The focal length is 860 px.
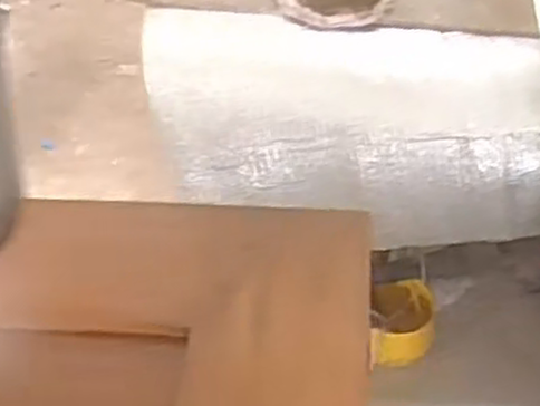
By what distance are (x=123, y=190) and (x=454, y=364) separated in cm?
96.1

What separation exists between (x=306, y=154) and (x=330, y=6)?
0.239 m

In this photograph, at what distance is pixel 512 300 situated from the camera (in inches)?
78.32

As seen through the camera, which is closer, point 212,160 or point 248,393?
point 248,393

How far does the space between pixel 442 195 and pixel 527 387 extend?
1.028 m

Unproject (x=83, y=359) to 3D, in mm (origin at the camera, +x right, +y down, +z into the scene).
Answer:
(-137, 115, 630)

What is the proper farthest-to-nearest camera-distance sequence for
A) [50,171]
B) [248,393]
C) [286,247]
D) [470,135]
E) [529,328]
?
[50,171] → [529,328] → [470,135] → [286,247] → [248,393]

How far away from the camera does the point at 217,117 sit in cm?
118.6

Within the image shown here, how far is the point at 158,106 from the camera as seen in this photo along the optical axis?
46.84 inches

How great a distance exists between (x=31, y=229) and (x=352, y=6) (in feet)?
2.254

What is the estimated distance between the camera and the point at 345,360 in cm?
63.8

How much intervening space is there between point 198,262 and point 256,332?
10.6cm

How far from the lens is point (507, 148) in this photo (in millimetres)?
1110

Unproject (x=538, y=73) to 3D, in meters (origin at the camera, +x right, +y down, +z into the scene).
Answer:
(0.362, -0.175, 1.146)

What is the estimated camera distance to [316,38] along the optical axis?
1191mm

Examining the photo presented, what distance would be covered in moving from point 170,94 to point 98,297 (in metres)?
0.503

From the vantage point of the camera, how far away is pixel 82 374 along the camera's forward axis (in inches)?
24.28

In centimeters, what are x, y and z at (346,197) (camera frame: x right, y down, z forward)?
(10.5, -0.7, 117.3)

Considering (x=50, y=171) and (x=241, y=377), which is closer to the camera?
(x=241, y=377)

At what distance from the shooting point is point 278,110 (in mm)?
1170

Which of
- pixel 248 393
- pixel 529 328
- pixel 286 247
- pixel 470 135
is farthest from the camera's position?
pixel 529 328

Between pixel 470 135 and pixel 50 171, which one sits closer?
pixel 470 135

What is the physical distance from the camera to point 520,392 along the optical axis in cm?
200.7
